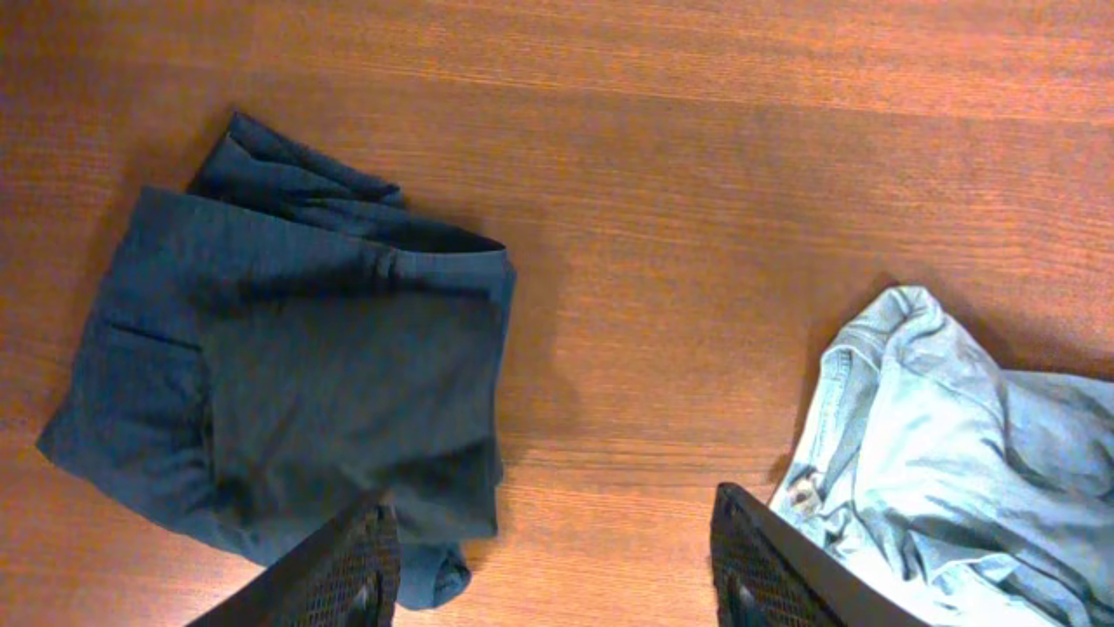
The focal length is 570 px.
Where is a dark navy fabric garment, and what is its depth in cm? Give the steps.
Position in the image: (281, 279)
Edges: (105, 278), (497, 450)
Size in the image = √((497 - 105)² + (450 - 278)²) = 428 px
True size ≈ 27.3 cm
Depth = focal length · true size / size in the image = 570 · 27.3 / 428 = 36.4 cm
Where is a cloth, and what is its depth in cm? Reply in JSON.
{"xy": [946, 488], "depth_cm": 37.4}
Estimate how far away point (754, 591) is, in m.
0.077
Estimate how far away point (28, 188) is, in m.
0.411
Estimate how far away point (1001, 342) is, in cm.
38.0
